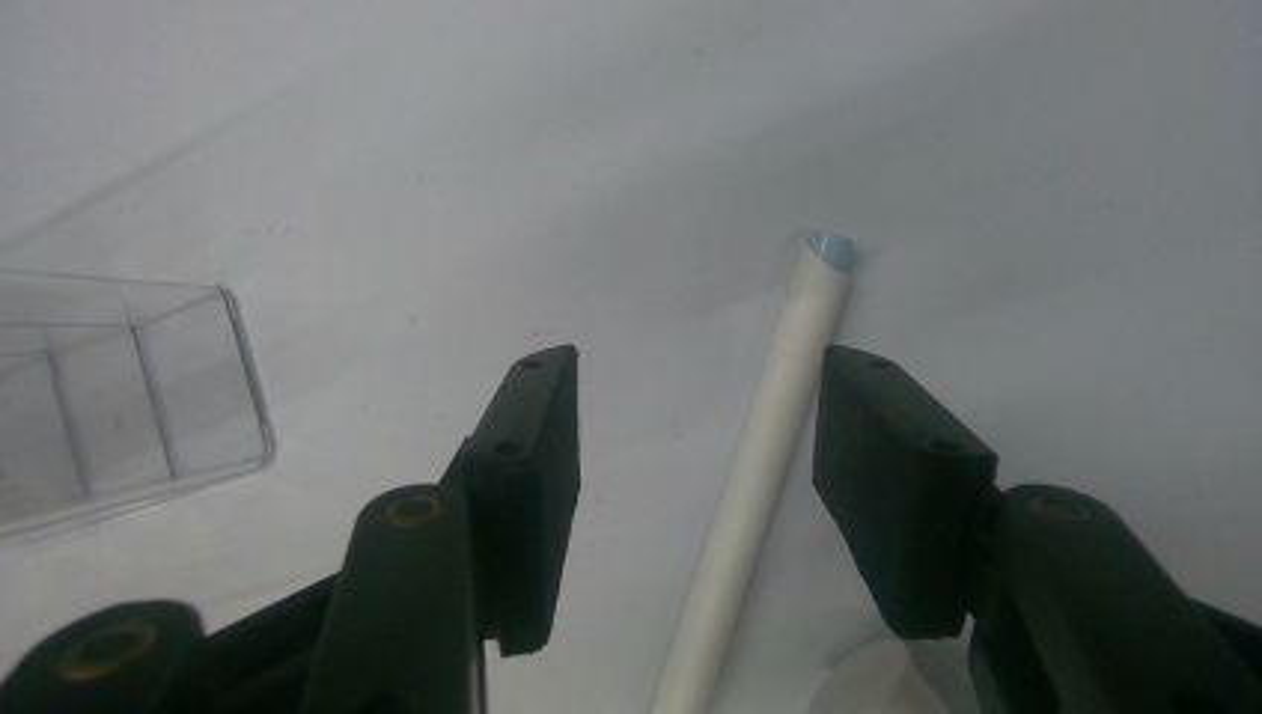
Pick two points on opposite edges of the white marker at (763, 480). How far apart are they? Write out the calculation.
True size ≈ 1.3 cm
Edges: (731, 470), (785, 487)
Size in pixels = √((785 − 731)² + (487 − 470)²) = 57 px
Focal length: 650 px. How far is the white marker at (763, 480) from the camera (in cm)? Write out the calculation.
Depth = focal length × true size / size in pixels = 650 × 1.3 / 57 = 14.8 cm
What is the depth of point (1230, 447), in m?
0.12
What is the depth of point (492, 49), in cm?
17.1
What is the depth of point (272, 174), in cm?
19.4
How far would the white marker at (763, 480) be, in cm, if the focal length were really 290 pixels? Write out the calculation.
Depth = focal length × true size / size in pixels = 290 × 1.3 / 57 = 6.6 cm
